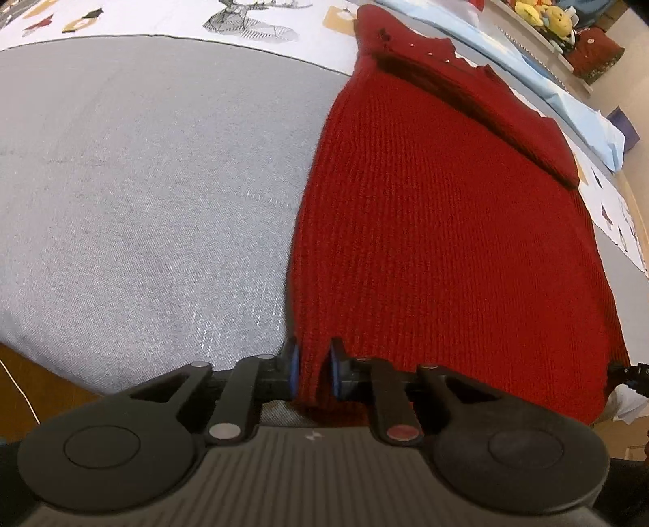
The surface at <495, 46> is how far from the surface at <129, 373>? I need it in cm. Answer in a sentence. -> The segment joining the surface at <129, 373> and the surface at <495, 46> has a length of 100.4 centimetres.
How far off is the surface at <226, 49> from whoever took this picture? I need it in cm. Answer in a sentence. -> Seen from the camera, the surface at <226, 49> lies at a depth of 24.8 centimetres.
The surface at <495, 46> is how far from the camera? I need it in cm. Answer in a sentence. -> Looking through the camera, the surface at <495, 46> is about 55.4 centimetres away.
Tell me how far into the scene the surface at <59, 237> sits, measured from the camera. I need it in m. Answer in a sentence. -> The distance between the lens and the surface at <59, 237> is 0.145 metres.
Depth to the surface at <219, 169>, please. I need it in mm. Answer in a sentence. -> The surface at <219, 169> has a depth from the camera of 196 millimetres.
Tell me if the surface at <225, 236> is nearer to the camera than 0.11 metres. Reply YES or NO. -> NO.
